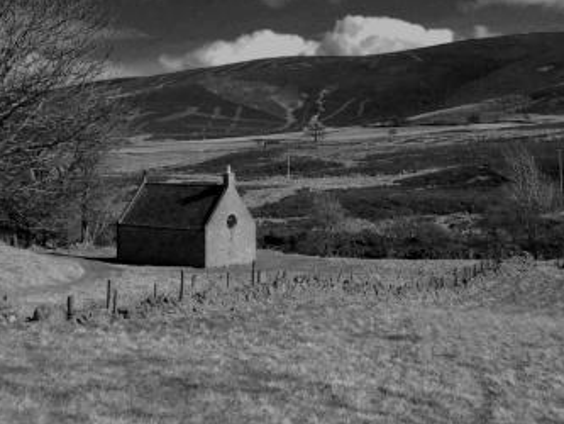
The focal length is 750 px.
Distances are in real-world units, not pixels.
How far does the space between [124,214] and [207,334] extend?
40827 millimetres

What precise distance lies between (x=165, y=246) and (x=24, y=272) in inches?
642

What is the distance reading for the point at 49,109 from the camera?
17529mm

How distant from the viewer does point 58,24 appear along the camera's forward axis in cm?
1671

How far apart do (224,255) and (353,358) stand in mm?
39498

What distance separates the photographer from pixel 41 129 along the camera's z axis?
57.4ft

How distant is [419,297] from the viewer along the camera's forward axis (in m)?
39.6

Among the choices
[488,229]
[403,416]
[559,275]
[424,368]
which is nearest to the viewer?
[403,416]

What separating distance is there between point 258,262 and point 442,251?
675 inches

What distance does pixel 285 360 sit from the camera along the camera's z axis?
19089 mm

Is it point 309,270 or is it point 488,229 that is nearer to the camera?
point 309,270

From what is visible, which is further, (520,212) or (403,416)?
(520,212)

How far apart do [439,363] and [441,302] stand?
18.3m

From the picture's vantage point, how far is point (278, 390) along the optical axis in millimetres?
15591

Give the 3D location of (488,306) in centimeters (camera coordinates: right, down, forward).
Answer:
(1033, 461, 3862)

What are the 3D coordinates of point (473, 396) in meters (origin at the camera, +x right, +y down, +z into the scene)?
(4.19, 3.97, 17.12)

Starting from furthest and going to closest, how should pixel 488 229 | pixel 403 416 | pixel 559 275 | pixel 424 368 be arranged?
pixel 488 229 > pixel 559 275 > pixel 424 368 > pixel 403 416

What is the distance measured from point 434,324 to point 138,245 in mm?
36248

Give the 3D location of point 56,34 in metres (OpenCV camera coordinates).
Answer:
(-5.16, -4.06, 16.87)

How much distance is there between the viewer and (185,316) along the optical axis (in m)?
26.2

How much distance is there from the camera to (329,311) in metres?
30.6

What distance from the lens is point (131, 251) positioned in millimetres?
60657
